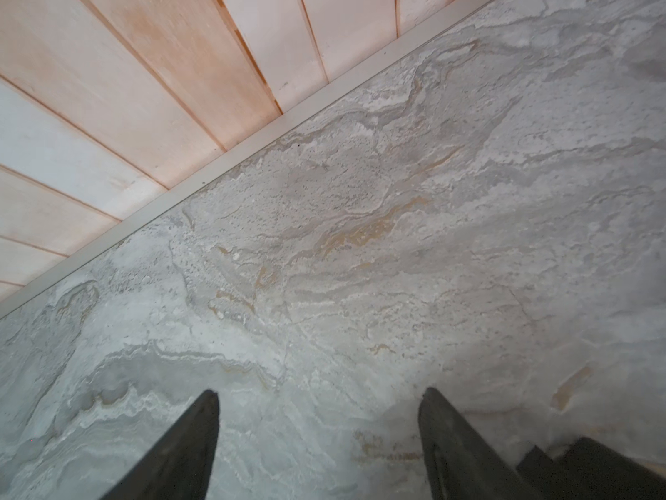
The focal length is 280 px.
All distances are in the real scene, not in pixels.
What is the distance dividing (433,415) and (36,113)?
0.287m

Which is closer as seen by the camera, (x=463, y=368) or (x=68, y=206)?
(x=463, y=368)

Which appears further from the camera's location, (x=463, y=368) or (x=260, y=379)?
(x=260, y=379)

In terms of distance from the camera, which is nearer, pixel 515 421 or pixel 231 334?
pixel 515 421

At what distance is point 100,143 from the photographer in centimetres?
21.6

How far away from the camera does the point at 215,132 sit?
243 millimetres

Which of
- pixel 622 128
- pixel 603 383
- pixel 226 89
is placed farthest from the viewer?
pixel 226 89

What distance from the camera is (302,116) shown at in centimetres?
23.8

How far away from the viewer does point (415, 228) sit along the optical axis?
0.588 ft

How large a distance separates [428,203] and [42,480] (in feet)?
1.150

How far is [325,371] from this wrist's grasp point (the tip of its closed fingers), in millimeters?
79

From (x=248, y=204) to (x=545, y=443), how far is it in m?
0.227

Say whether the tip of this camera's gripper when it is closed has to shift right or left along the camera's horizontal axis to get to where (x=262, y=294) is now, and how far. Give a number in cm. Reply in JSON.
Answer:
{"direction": "left", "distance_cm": 4.9}

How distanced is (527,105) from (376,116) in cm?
9.6

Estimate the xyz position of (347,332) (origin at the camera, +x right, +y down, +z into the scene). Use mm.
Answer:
(9, 47, 174)

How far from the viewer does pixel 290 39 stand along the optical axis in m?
0.204

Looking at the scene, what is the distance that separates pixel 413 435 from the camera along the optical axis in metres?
0.151

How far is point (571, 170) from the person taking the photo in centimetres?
16.2

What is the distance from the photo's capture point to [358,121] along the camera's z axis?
8.53 inches

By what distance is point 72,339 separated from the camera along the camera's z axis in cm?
24.3

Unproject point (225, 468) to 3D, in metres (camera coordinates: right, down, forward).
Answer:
(-0.068, 0.127, 0.175)

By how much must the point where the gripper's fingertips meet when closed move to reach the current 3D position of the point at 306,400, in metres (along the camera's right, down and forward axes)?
(-0.015, 0.035, 0.075)

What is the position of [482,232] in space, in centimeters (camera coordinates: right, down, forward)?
(8.8, -1.0, 16.7)

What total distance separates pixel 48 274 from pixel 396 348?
0.365 metres

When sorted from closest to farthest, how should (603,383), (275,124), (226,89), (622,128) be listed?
(603,383), (622,128), (226,89), (275,124)

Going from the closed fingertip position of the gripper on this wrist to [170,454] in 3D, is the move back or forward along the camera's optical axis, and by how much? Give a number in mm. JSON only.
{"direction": "back", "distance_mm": 29}

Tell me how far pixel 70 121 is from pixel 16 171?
2.58 inches
